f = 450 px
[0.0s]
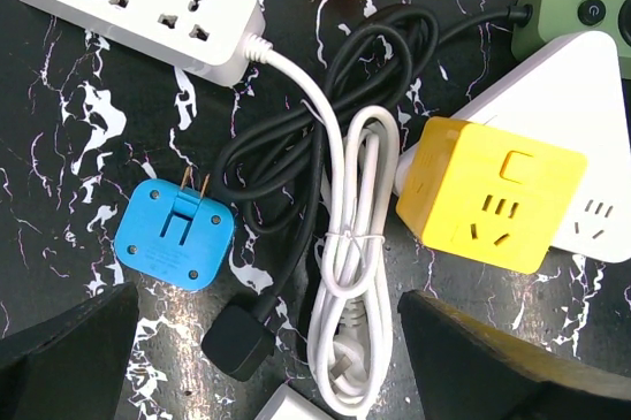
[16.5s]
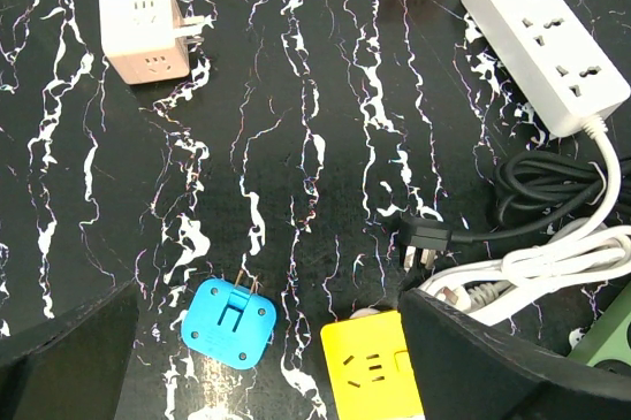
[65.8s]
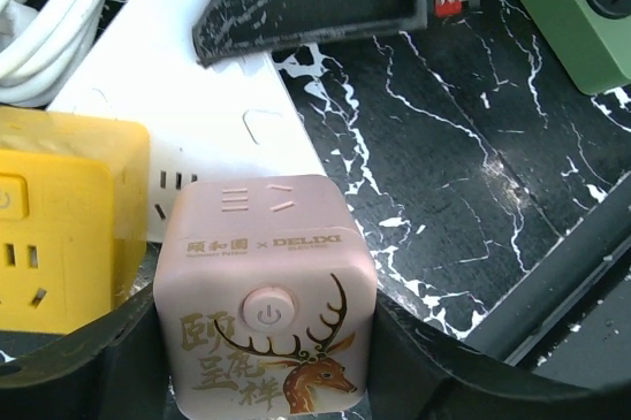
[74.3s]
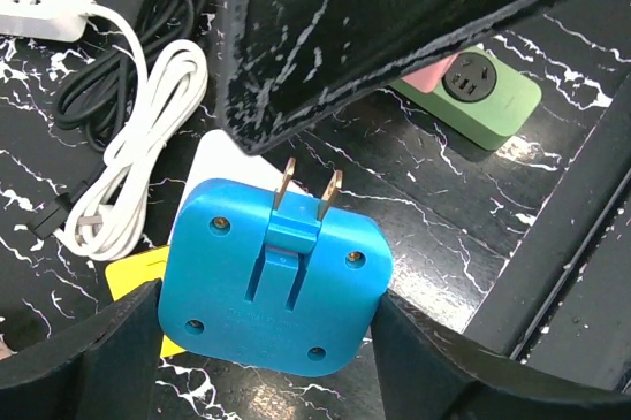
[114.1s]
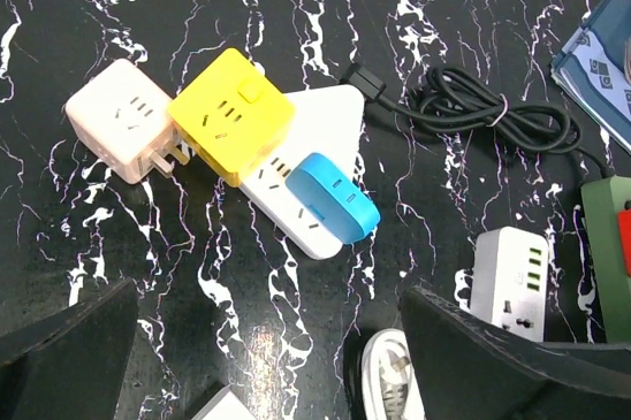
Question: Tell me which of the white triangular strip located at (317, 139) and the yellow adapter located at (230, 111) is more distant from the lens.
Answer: the white triangular strip

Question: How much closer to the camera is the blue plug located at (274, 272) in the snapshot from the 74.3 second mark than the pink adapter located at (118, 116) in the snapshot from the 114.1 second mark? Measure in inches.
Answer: 6.6 in

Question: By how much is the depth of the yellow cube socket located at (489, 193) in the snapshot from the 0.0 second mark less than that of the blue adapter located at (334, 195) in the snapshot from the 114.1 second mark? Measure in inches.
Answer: 3.2 in

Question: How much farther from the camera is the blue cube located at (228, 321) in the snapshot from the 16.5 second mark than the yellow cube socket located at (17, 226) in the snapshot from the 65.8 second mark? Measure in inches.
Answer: 8.3 in

